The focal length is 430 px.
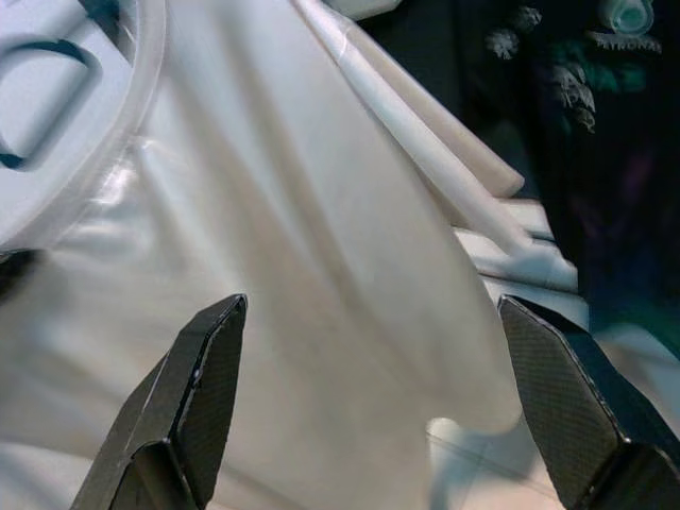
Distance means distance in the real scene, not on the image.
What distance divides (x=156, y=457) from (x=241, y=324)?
0.043m

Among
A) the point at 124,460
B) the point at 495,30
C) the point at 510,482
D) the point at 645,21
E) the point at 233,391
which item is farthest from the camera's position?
the point at 510,482

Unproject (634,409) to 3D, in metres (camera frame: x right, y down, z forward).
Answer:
(0.049, 0.027, 0.071)

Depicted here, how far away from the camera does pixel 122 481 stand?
0.063 metres

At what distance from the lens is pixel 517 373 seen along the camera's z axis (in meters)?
0.105

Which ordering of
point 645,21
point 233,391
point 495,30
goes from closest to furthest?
point 233,391, point 645,21, point 495,30

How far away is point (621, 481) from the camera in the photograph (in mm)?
69

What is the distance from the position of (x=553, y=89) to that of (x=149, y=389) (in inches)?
21.11

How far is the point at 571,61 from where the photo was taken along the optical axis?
1.478ft

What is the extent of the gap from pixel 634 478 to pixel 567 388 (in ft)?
0.054

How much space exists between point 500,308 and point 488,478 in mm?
828

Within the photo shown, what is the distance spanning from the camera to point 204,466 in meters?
0.078

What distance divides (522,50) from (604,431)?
52.1cm

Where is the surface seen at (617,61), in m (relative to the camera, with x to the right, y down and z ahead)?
(0.264, -0.176, 0.409)

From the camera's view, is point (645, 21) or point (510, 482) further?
point (510, 482)

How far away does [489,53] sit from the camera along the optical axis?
53.0 cm

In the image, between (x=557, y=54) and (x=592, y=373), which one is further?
(x=557, y=54)

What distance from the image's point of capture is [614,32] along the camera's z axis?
0.397 metres

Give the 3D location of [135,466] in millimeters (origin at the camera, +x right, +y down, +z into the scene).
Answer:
(-30, 33, 65)

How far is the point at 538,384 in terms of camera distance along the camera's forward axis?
0.093 metres

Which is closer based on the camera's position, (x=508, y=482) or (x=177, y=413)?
(x=177, y=413)

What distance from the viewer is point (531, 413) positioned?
0.096 m

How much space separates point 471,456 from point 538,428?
839mm
